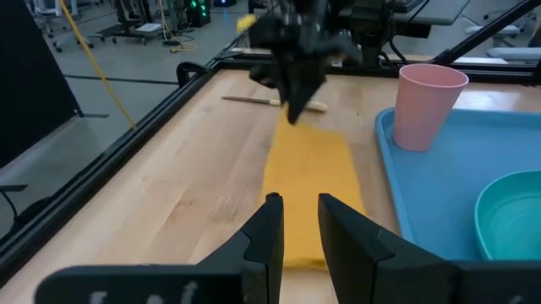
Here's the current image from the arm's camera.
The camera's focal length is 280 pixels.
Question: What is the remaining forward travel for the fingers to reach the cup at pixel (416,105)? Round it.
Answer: 26cm

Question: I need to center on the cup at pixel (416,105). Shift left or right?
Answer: Right

